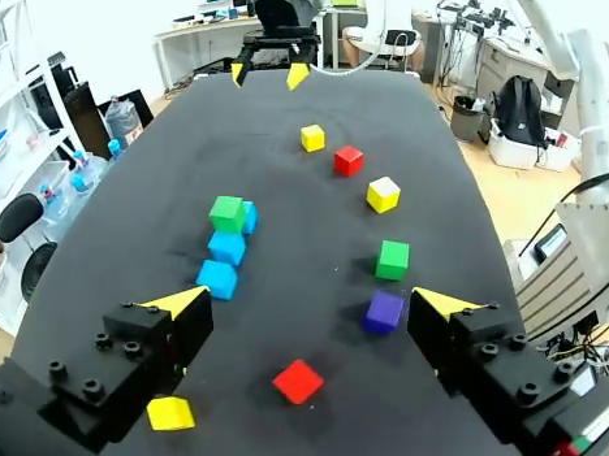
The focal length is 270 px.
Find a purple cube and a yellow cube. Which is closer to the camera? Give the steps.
Purple cube: at (381, 321), depth ≈ 21.9 cm
Yellow cube: at (384, 192), depth ≈ 33.3 cm
Comparison: 21.9 < 33.3
Closer to the camera: purple cube
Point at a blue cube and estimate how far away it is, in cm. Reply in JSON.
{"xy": [216, 276], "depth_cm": 25.9}
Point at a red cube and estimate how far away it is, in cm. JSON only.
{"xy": [346, 159], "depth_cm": 38.8}
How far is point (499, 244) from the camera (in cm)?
29.7
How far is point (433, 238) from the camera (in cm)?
31.6
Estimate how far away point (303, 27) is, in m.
0.377
